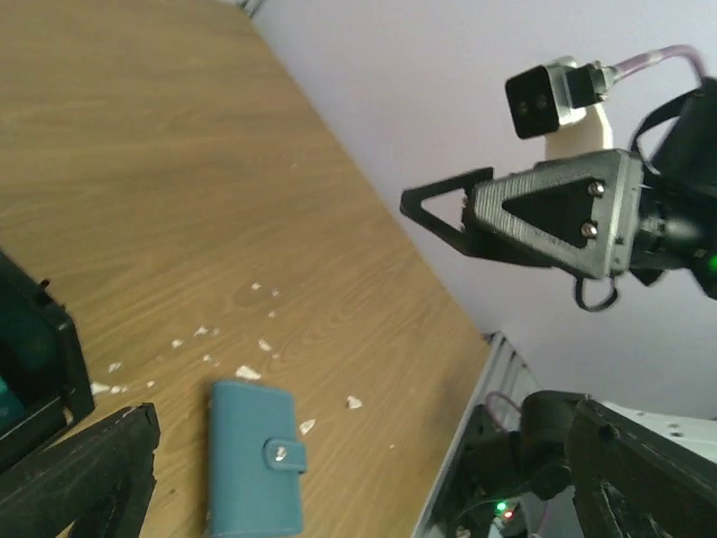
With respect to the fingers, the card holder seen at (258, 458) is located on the left.
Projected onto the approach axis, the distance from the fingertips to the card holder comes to 6.0in.
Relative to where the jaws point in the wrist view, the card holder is 7.1in down.
